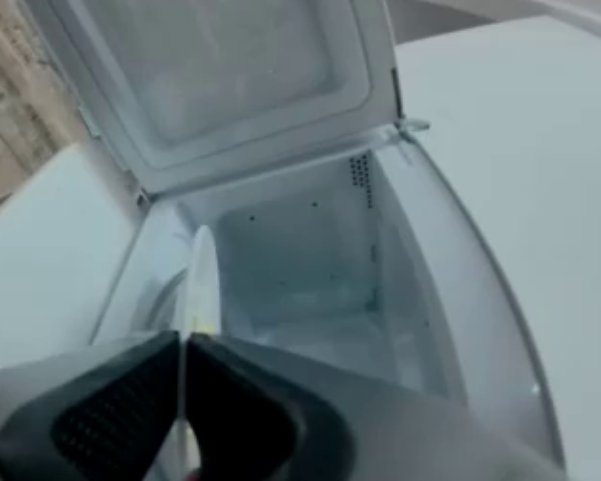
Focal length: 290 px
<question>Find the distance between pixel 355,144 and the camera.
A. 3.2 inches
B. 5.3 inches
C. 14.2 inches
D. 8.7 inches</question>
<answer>D. 8.7 inches</answer>
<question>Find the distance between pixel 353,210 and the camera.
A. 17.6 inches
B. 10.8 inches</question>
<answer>B. 10.8 inches</answer>
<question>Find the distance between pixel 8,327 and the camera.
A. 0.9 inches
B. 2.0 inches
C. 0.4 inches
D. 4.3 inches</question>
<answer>D. 4.3 inches</answer>
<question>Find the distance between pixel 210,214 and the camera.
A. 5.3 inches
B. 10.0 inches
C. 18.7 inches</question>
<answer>B. 10.0 inches</answer>
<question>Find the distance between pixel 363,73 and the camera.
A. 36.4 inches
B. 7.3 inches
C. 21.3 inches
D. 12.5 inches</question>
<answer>B. 7.3 inches</answer>
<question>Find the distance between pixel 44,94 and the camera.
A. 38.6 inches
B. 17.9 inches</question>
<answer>B. 17.9 inches</answer>
